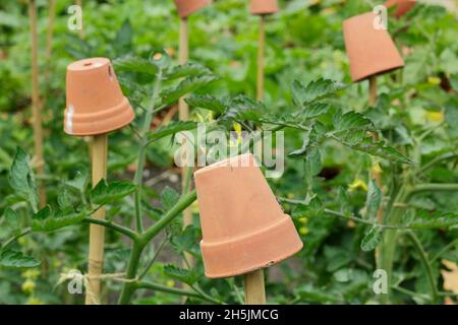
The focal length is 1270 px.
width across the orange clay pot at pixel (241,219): 8.5 cm.
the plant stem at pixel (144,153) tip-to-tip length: 14.7 cm.
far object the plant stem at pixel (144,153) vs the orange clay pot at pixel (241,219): The plant stem.
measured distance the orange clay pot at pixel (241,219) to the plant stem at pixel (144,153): 23.1 cm.
